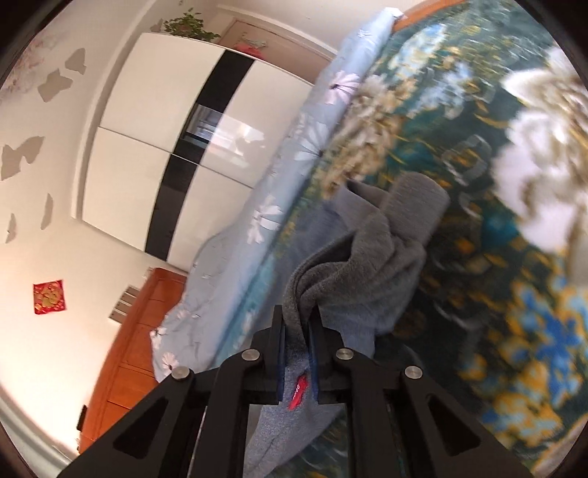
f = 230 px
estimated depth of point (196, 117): 148 centimetres
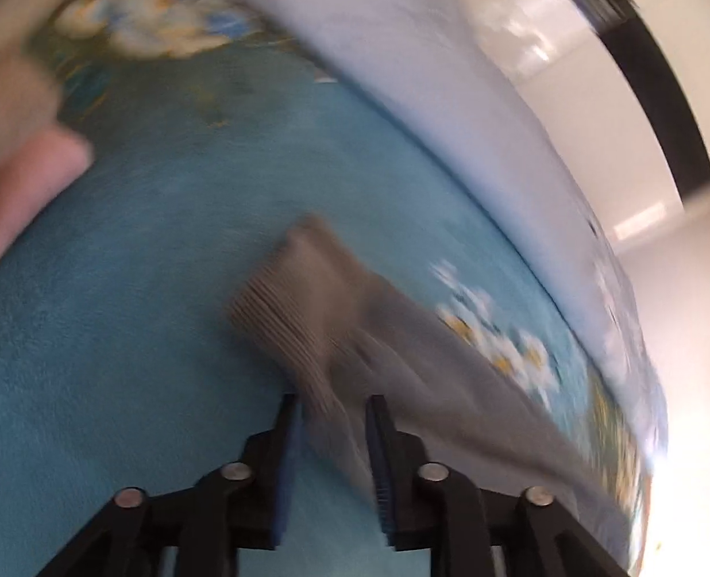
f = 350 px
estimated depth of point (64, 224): 12 centimetres
